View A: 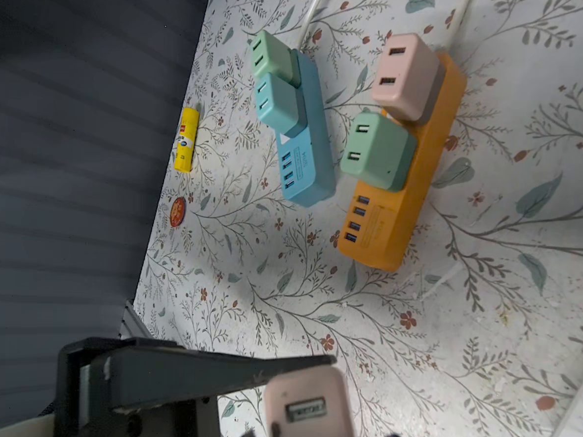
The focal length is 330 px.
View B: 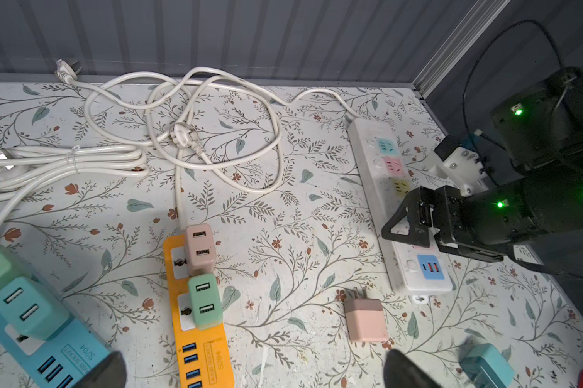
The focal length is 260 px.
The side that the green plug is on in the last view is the left.
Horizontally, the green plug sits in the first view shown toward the right.
